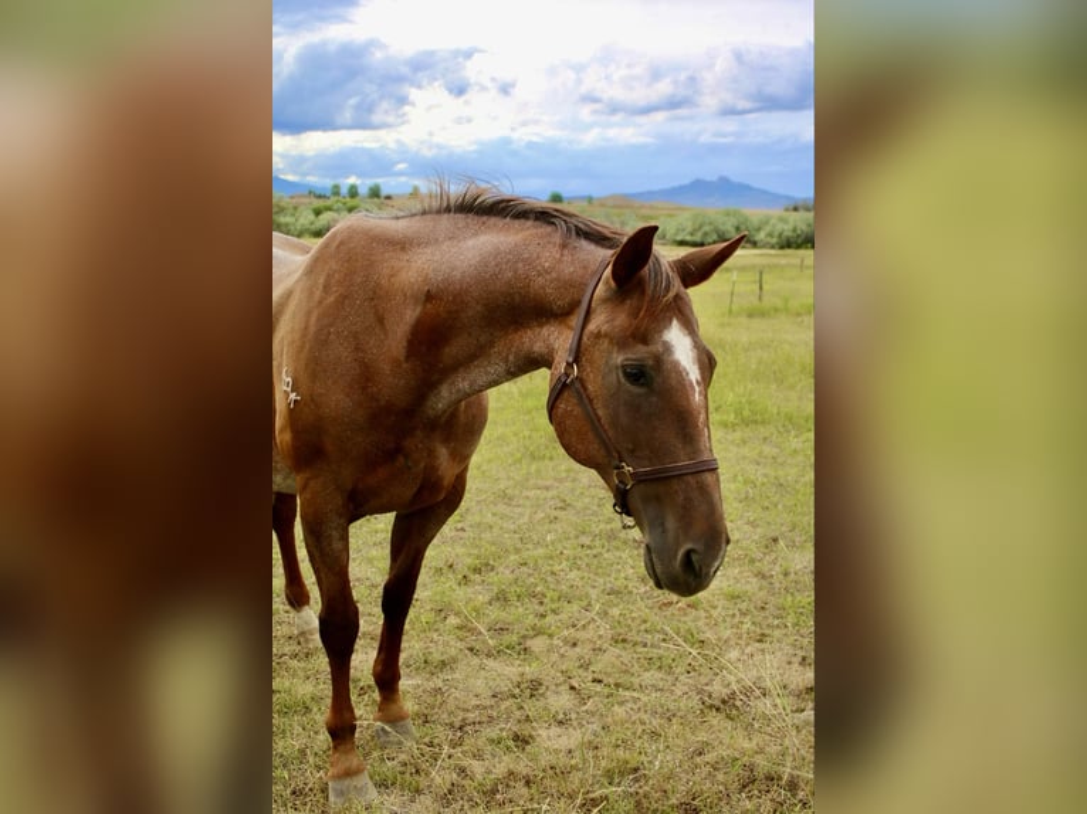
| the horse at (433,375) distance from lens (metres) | 2.2 |
